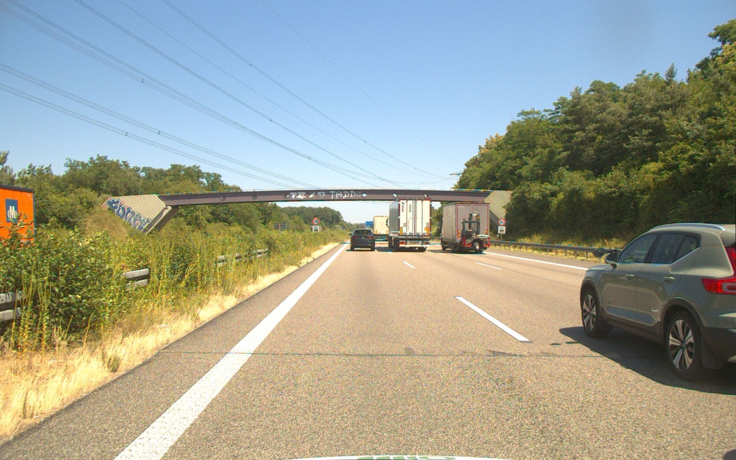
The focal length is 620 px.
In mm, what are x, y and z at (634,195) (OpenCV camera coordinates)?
(17568, -1994, 41811)

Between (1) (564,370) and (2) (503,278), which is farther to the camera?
(2) (503,278)

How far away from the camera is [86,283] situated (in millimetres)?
7903

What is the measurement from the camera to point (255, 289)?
1573cm

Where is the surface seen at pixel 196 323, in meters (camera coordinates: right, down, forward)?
(-2.86, 1.49, 9.96)

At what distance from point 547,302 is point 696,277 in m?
7.16

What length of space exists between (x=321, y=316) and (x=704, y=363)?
6345 mm

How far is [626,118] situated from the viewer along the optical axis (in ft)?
166

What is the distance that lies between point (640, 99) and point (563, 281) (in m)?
33.9

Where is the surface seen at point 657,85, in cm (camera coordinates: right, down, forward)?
(2366, -1119, 5168)

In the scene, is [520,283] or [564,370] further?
[520,283]

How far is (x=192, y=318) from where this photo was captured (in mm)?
9992

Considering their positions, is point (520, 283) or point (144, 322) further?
point (520, 283)

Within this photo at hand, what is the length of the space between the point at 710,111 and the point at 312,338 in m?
35.4

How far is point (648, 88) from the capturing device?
168 feet

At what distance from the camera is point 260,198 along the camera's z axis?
7929 cm

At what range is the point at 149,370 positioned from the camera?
22.6 feet

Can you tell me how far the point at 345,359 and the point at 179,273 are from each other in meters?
6.92

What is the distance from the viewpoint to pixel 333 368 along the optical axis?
6.88m

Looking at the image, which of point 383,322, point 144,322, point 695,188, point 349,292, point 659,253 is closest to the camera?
point 659,253

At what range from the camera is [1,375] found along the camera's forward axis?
560 centimetres

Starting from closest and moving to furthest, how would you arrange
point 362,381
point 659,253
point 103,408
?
point 103,408 < point 362,381 < point 659,253

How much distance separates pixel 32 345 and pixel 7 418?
184 cm
